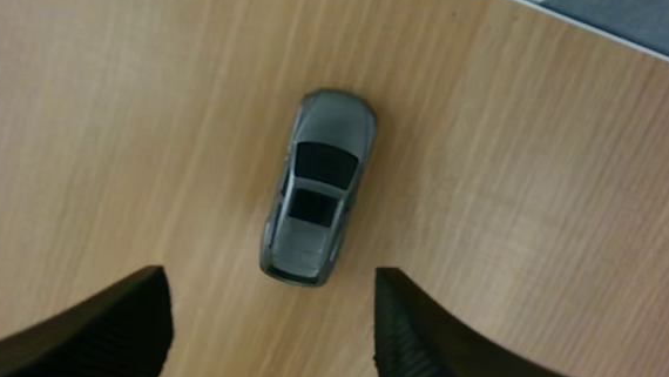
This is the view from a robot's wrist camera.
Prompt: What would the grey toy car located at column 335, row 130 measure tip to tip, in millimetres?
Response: about 66 millimetres

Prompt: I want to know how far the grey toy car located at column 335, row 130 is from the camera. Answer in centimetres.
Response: about 14.3 centimetres

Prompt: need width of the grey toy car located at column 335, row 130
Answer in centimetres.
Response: about 2.5 centimetres

